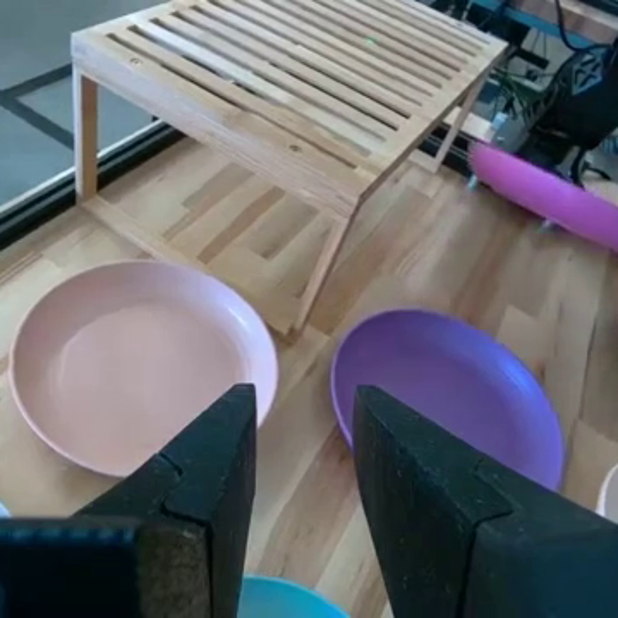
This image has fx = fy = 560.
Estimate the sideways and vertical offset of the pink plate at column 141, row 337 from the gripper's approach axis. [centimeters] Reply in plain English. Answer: In gripper coordinates, pointing the fingers straight at the pink plate at column 141, row 337 calls for a shift of 11.0 cm left and 12.0 cm down.
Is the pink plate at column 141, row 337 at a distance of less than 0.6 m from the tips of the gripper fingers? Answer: Yes.
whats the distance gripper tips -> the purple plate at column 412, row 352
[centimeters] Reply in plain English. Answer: The purple plate at column 412, row 352 is located 41.7 cm from the end effector's fingertips.
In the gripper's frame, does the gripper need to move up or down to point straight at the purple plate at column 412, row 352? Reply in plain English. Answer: For pointing at the purple plate at column 412, row 352, the required vertical shift in the tool frame is down.
